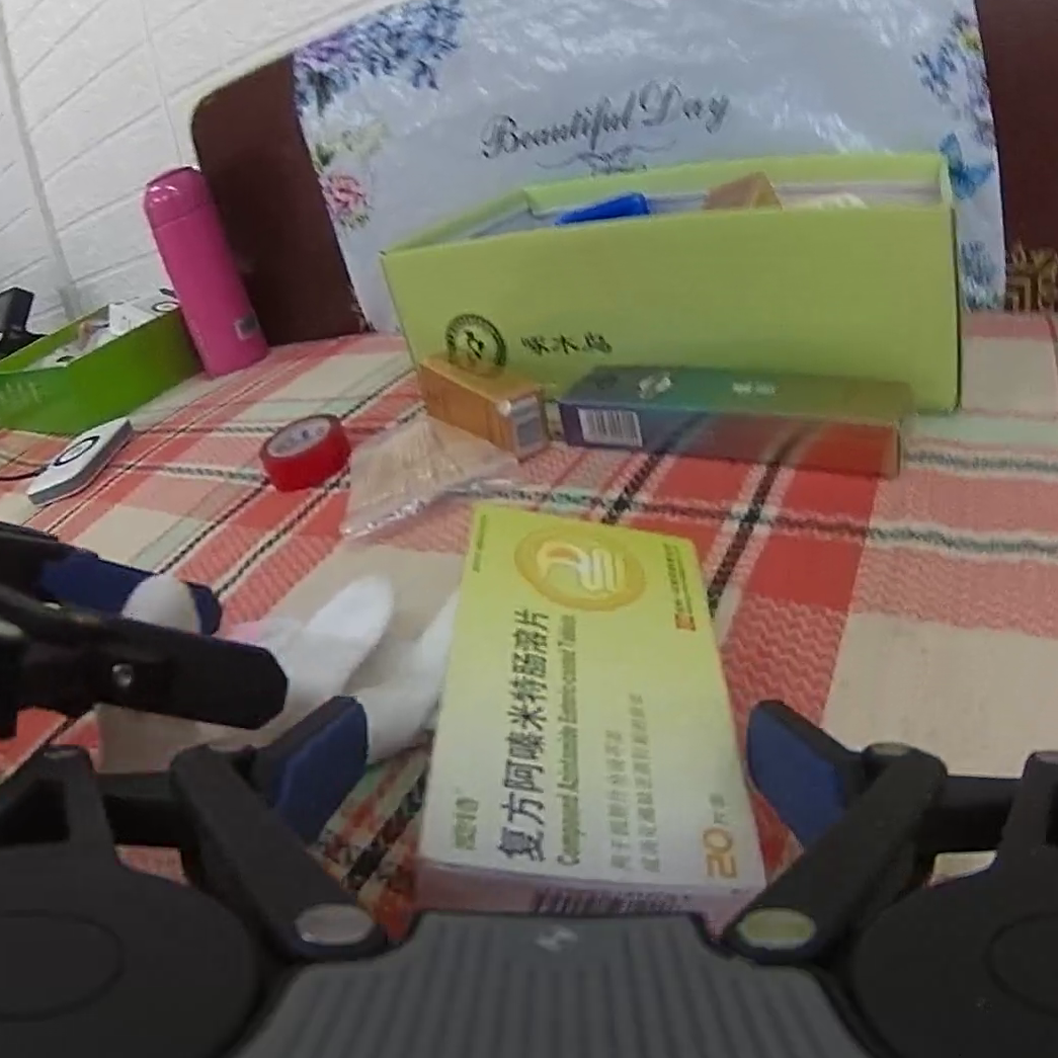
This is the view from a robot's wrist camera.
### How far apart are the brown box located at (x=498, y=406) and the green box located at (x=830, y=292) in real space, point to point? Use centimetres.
Approximately 14.3 cm

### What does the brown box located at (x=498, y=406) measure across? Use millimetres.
Approximately 31 mm

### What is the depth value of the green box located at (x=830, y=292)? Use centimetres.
Approximately 27.1 cm

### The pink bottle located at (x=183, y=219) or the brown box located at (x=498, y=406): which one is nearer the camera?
The brown box

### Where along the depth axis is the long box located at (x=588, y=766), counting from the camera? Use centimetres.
Approximately 12.1 cm

